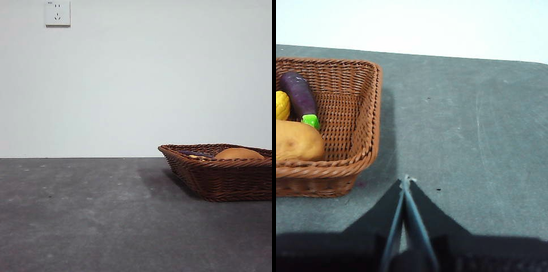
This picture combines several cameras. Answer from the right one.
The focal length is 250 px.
Operator: The spot at pixel column 440, row 245 and the spot at pixel column 399, row 146: how much farther off is the second one? Roughly is fine.
Robot: 297 mm
Operator: Distance from camera to the spot at pixel column 509, row 183: does it exceed 720 mm?
Robot: nope
Operator: The spot at pixel column 465, row 128 or the spot at pixel column 452, row 176, which one's closer?
Robot: the spot at pixel column 452, row 176
Operator: In terms of depth, which comes first from the camera: the spot at pixel column 314, row 44 or the spot at pixel column 469, row 217?
Robot: the spot at pixel column 469, row 217
